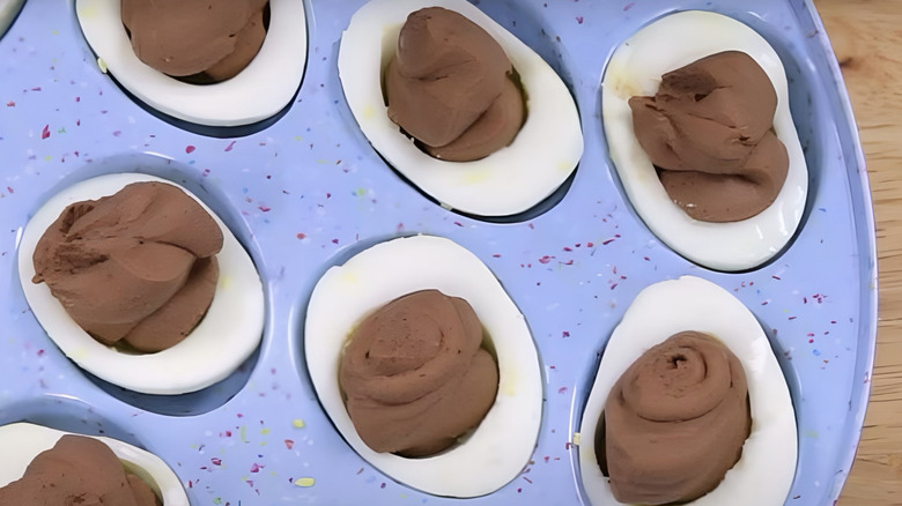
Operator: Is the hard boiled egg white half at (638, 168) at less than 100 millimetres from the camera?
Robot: No
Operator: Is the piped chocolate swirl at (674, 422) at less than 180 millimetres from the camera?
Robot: No
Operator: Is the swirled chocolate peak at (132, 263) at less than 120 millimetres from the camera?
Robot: No
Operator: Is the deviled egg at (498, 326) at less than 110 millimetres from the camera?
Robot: No
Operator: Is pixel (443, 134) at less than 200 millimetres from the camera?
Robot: No
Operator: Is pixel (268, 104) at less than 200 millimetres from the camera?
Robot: No
